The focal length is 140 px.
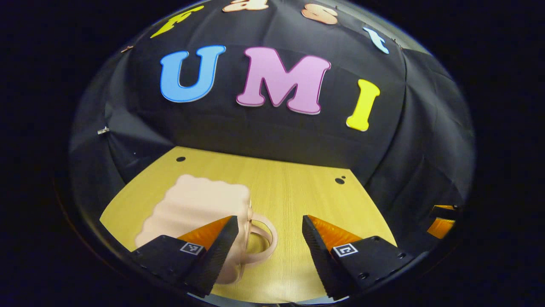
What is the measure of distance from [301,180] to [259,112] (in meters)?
0.394

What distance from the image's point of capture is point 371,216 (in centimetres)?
46.9

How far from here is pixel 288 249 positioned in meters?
0.319

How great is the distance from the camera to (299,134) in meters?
0.614

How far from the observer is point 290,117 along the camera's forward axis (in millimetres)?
566

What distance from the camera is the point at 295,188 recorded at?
1.905 feet

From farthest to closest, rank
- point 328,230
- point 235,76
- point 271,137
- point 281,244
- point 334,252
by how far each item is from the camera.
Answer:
point 271,137 → point 235,76 → point 281,244 → point 328,230 → point 334,252

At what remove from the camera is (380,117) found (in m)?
0.547

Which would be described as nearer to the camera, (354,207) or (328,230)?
(328,230)

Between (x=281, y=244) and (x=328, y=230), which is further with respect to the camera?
(x=281, y=244)

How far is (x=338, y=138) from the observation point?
2.041 feet

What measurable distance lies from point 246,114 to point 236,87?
0.146m

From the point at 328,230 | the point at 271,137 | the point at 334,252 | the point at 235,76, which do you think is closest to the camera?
the point at 334,252

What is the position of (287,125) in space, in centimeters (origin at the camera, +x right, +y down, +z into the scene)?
(5.1, -15.3, 59.1)

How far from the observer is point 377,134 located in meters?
0.609

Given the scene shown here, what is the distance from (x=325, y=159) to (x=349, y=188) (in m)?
0.220

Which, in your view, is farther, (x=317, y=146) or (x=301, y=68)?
(x=317, y=146)

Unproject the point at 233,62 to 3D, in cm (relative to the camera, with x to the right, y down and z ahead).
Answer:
(-16.9, -43.6, 41.6)

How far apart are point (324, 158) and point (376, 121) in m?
0.383

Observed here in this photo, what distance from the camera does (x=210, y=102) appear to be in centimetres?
52.6

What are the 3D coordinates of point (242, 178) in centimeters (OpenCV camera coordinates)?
(-14.5, 11.1, 57.9)

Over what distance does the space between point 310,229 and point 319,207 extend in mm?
447

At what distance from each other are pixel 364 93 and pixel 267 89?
1.428 feet
